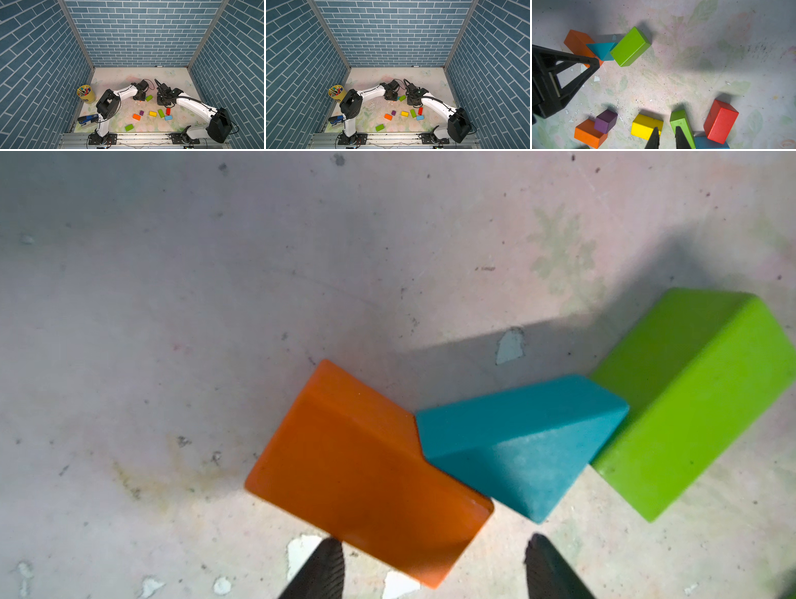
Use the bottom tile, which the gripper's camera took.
How big a vertical shift, in the end effector's frame, aims the gripper at the orange brick @ (x=363, y=468), in cm? Positive means down. -> -2.4
Along the viewing direction, how far away is the teal triangle @ (x=516, y=441), in cm? -> 8.9
On the wrist camera, does the arm need to shift up or down to be pointed dead at the teal triangle @ (x=516, y=441)? -> up
